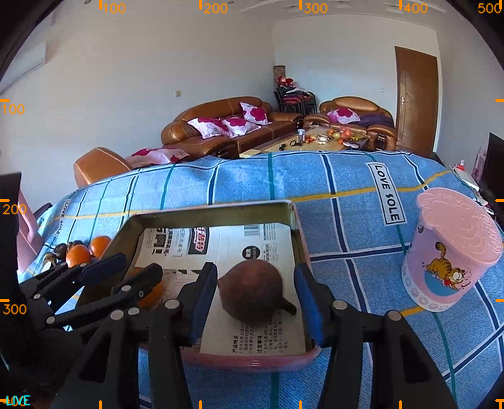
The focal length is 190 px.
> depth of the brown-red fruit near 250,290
12.9 cm.
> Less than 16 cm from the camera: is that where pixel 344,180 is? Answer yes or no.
No.
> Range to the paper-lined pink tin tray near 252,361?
8.2 cm.
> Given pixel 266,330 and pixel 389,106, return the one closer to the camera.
Pixel 266,330.
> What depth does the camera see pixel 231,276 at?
13.6 cm.
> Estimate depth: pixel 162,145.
222.2 cm.
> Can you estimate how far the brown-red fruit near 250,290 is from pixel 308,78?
435.3 cm.
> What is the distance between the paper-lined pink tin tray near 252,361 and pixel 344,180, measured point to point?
22.6 cm.
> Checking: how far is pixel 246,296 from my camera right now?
12.8 cm.
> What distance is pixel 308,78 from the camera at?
314.6 cm.
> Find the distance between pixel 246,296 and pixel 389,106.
412.1 cm.
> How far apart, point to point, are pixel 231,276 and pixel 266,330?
5.3 cm.
